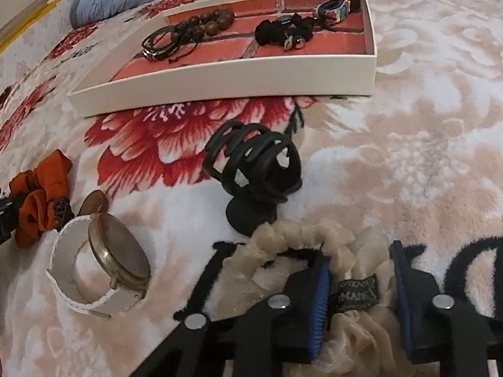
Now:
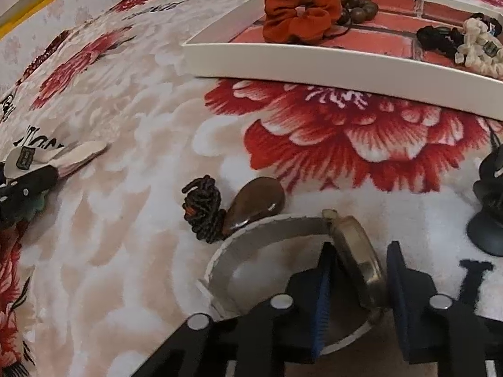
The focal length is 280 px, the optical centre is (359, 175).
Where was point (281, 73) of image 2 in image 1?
[128, 102]
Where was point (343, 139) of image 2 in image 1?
[155, 148]
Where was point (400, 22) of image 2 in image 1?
[253, 23]
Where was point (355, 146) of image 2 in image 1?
[160, 152]
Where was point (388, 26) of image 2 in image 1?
[240, 30]
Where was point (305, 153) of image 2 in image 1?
[127, 166]
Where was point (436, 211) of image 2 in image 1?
[203, 197]
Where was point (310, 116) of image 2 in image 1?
[140, 134]
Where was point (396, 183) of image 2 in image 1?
[179, 177]
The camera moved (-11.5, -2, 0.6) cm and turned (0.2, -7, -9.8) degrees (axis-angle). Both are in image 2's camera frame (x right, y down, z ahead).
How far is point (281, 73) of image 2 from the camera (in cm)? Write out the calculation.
Same point in image 1: (128, 102)
Lens distortion: too large to triangulate
Estimated depth ≈ 20.4 cm
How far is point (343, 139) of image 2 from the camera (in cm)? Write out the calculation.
Same point in image 1: (155, 148)
Lens distortion: too large to triangulate
Estimated depth ≈ 17.7 cm
